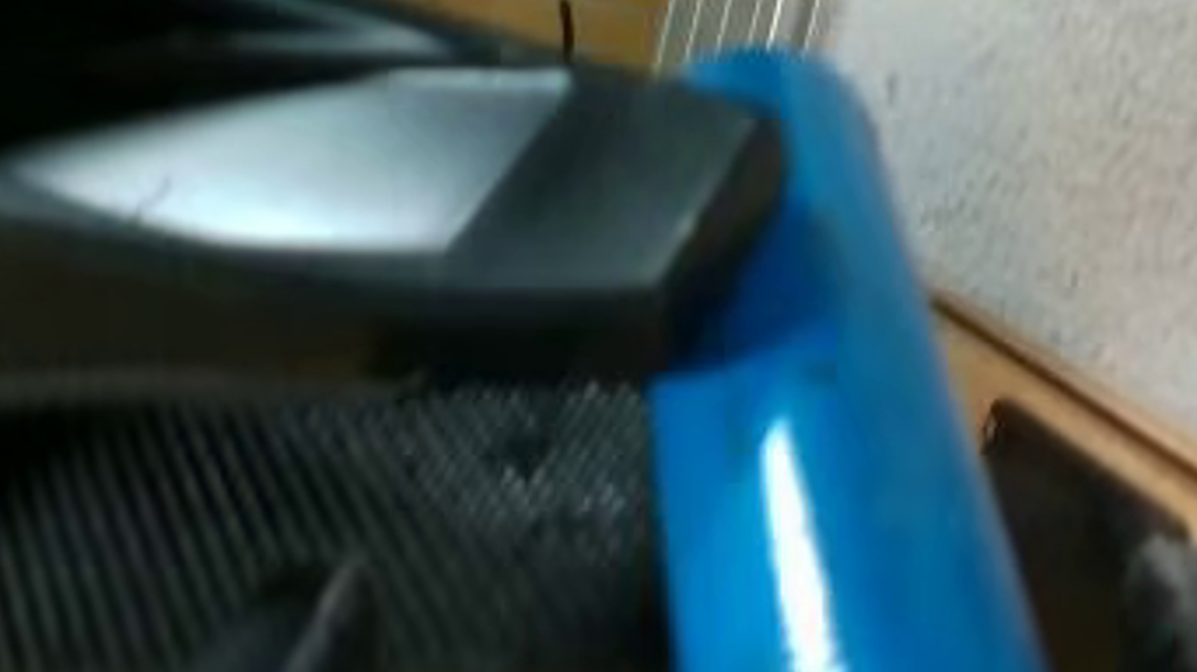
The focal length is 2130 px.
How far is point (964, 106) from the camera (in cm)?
59.4
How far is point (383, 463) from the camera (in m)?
0.144
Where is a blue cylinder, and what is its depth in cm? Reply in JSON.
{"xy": [848, 614], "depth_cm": 10.3}
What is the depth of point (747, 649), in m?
0.104
